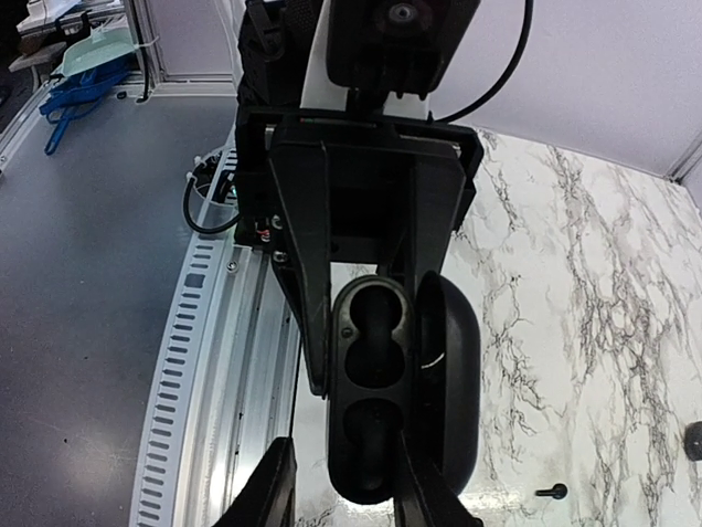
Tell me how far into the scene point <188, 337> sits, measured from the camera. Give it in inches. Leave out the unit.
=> 12.6
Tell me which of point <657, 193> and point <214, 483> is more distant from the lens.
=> point <657, 193>
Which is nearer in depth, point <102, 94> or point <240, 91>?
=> point <240, 91>
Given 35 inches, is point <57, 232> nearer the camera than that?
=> yes
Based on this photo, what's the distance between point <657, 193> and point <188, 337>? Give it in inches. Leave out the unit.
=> 29.3
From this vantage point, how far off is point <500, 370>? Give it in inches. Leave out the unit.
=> 13.2
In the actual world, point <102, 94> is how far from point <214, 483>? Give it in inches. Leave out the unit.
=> 22.7
